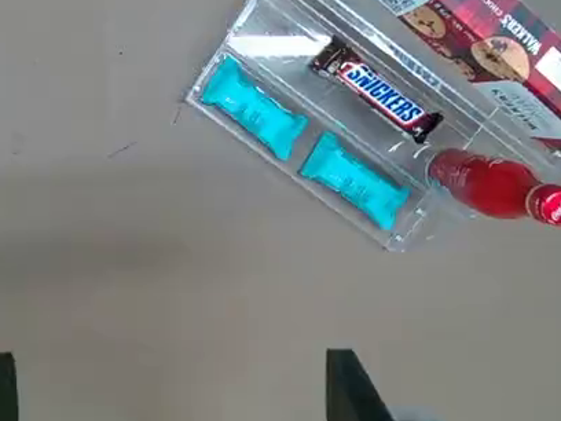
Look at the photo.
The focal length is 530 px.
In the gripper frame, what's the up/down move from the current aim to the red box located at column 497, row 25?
Up: 5.1 inches.
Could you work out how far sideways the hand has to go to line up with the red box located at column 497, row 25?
Right: 8.7 inches.
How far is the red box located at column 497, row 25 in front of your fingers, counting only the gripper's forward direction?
9.7 inches.
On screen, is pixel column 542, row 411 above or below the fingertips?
Below.
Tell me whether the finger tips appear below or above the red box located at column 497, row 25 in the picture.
Below.
